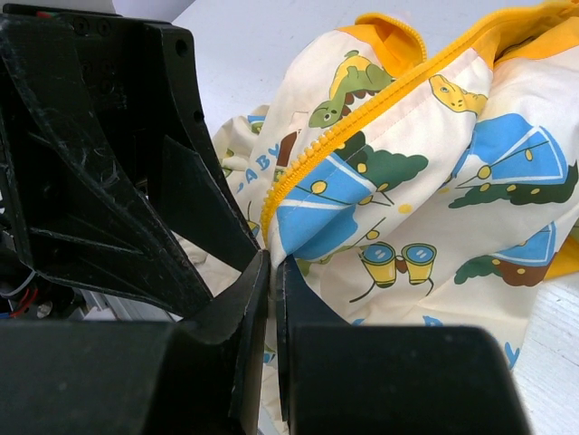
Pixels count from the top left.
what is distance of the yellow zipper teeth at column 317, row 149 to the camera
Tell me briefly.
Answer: 13.6 cm or so.
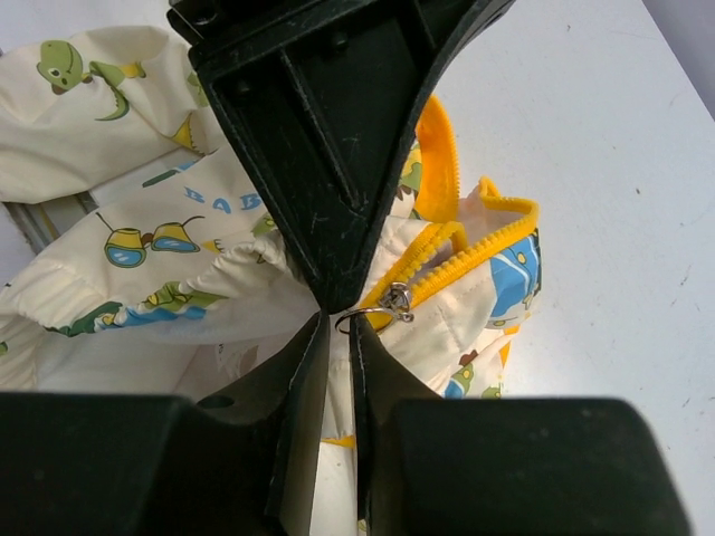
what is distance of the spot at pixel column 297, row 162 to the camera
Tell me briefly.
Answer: 13.1 cm or so.
